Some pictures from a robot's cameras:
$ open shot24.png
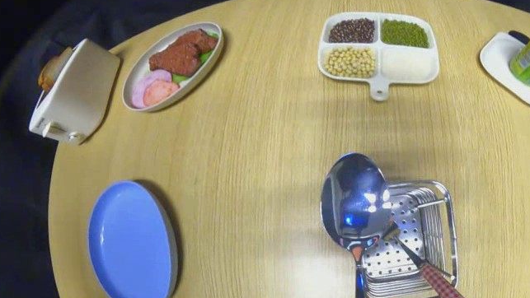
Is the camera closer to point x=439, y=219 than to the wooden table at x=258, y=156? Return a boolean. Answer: true
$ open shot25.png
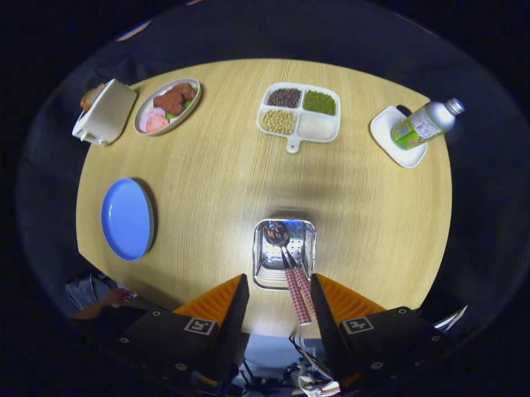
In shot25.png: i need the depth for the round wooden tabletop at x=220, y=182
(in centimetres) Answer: 32.8
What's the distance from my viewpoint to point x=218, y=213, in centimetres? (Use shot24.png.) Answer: 32.9
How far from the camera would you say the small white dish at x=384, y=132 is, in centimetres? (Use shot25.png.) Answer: 28.6
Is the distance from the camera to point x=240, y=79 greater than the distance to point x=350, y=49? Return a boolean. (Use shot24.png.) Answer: true
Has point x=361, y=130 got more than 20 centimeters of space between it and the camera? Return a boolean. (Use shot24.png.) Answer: true
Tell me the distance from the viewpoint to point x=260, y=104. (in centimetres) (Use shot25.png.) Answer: 33.3
